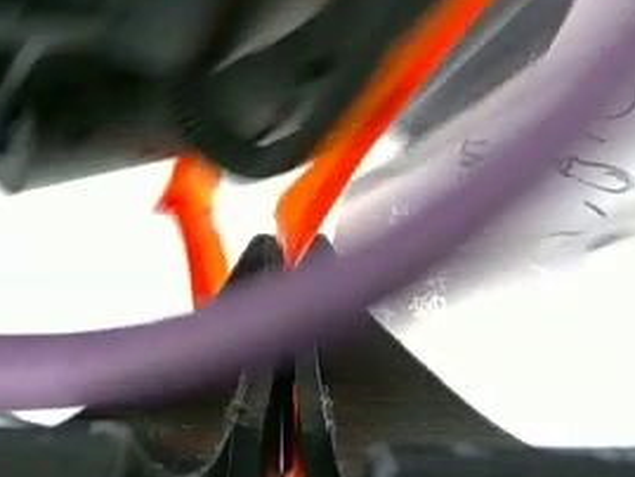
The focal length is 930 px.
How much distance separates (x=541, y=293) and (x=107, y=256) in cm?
18.6

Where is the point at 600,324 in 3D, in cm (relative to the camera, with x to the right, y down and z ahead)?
(8.9, 2.7, 29.7)

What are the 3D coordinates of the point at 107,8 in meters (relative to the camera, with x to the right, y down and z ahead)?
(-0.026, -0.029, 0.112)

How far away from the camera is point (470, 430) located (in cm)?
7.8

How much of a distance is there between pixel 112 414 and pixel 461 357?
24.8 cm

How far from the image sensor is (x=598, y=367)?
0.297 m

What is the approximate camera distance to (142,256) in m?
0.388

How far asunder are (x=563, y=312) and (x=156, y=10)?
22.2 centimetres

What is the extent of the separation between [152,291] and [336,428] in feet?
1.032

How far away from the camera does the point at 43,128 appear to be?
0.472ft

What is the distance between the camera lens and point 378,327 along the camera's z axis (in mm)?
107

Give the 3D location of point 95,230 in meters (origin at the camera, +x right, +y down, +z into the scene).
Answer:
(-0.096, -0.004, 0.401)

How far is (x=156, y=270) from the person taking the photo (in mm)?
384

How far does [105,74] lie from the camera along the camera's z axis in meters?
0.136

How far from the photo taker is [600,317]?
0.297 metres

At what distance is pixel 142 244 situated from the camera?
0.389m

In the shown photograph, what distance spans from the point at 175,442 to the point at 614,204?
0.808 ft
